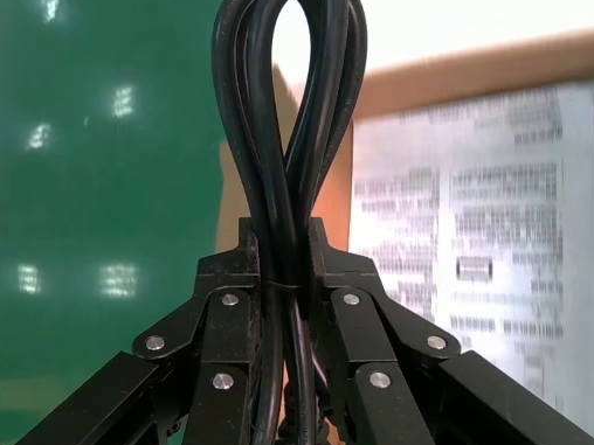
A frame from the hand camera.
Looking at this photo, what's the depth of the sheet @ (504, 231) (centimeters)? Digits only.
30.0
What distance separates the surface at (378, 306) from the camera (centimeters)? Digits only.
12.4
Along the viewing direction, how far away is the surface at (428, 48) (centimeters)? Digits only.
33.9
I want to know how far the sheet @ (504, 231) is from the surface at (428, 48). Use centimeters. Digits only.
12.9
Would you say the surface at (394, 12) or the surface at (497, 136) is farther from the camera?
surface at (394, 12)
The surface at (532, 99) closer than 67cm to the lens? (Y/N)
Y
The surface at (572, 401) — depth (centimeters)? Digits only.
27.0
